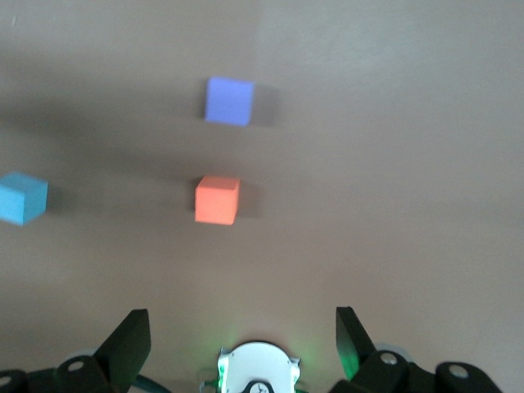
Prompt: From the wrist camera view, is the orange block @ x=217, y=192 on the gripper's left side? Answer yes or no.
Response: Yes

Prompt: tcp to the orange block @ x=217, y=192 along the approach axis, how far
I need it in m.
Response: 0.352 m

